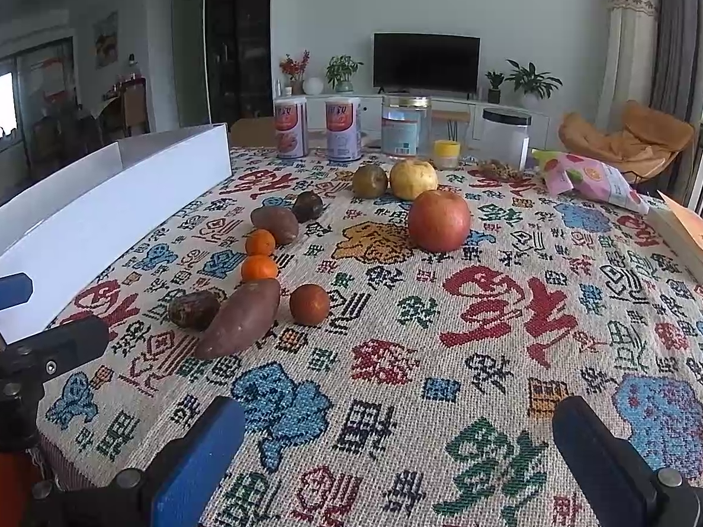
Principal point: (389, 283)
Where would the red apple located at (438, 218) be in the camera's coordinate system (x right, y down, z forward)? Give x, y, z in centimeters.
(4.1, -7.2, 34.2)
